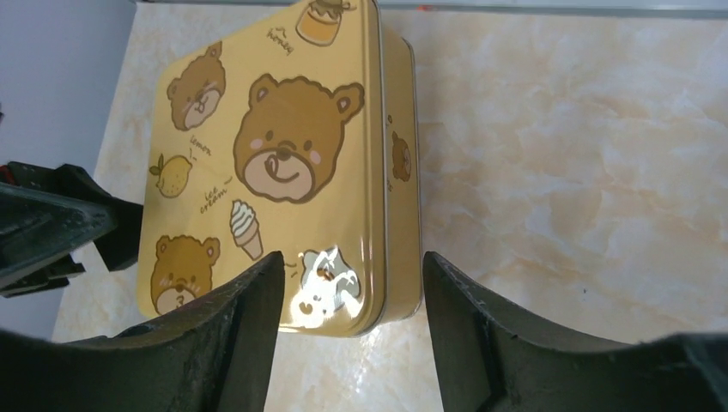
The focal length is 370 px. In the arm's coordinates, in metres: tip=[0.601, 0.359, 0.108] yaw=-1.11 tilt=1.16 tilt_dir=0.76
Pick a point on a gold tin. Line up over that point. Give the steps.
Gold tin: at (282, 175)
Going straight down, the gripper lands at: (387, 262)
Error right in the picture ~ -0.057 m
Error up in the picture ~ 0.047 m
Picture right, in the arm's axes = (cos(yaw), sin(yaw)) = (cos(-1.11), sin(-1.11)) = (0.445, -0.896)
Picture up, in the arm's axes = (-sin(yaw), cos(yaw)) = (0.896, 0.445)
Move = error right * picture right + error up * picture up = -0.057 * (0.445, -0.896) + 0.047 * (0.896, 0.445) = (0.017, 0.072) m
New position = tip + move = (0.601, 0.359) + (0.017, 0.072) = (0.618, 0.431) m
Length of the move = sqrt(0.017**2 + 0.072**2) = 0.074 m
Lined up before the move (within 0.02 m)? 0.074 >= 0.02, so no
